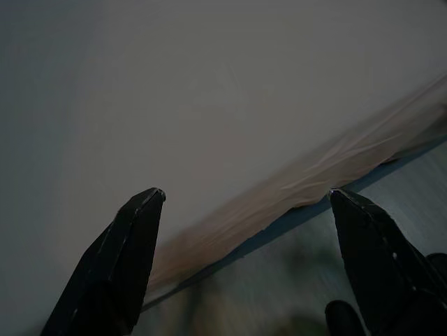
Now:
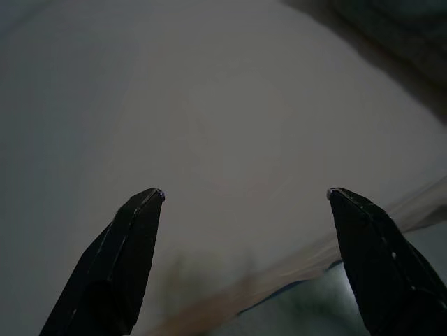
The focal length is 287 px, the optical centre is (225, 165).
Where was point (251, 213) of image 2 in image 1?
[243, 128]
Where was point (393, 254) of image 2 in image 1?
on the gripper
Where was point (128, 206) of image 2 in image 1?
on the gripper
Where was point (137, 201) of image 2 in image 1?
on the gripper
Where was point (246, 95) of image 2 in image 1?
[232, 11]
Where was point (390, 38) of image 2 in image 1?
out of view
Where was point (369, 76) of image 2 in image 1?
out of view
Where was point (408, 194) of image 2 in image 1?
[409, 94]
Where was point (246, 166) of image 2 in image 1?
[236, 82]
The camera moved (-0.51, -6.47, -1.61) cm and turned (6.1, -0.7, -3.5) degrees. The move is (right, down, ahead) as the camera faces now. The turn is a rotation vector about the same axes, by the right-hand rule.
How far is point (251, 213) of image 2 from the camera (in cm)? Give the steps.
In image 1: (243, 128)
Lens distortion: small
Corrected for the turn = (243, 128) rotated by (-6.1, 0.7, 3.5) degrees = (248, 160)
Parallax in y = 160 - 213 = -53 px
Pixels from centre = 160 - 165 = -5 px
Depth = (focal length * move down - pixels from centre * move ahead) / parallax = (287 * (-6.47) - (-5) * (-1.61)) / (-53) = (-1856.89 - 8.05) / (-53) = -1864.94 / (-53) = 35.2 cm
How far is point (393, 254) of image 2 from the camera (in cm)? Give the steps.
In image 1: it moves with the camera, so can't triangulate
Depth ≈ 7.2 cm
